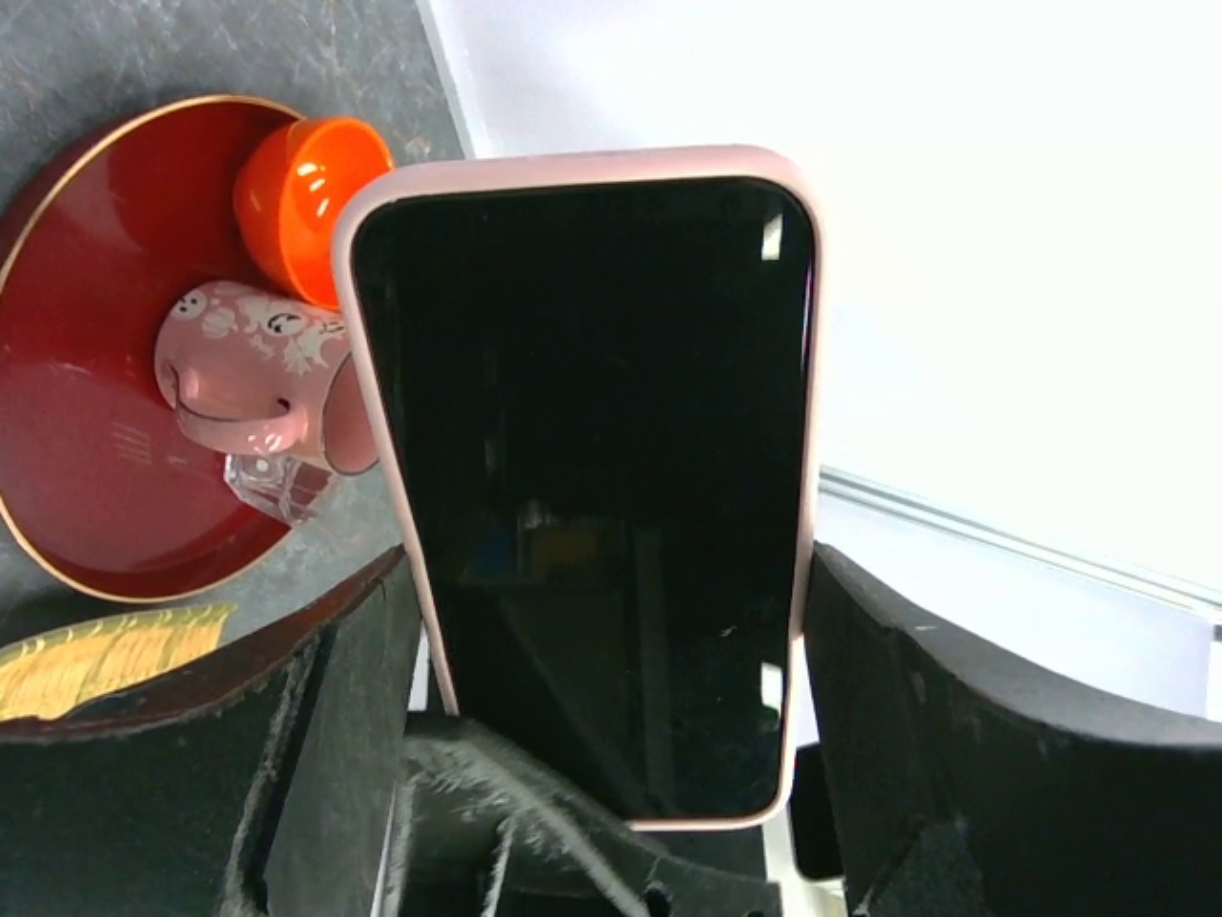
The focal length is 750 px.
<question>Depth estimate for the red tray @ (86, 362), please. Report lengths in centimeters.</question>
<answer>around 37.7 centimeters</answer>
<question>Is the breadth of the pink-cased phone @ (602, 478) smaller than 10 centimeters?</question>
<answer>yes</answer>
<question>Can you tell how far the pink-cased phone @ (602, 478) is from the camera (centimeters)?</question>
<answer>around 13.2 centimeters</answer>
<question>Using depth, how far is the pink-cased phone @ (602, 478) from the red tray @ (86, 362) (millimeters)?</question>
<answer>around 369 millimeters</answer>
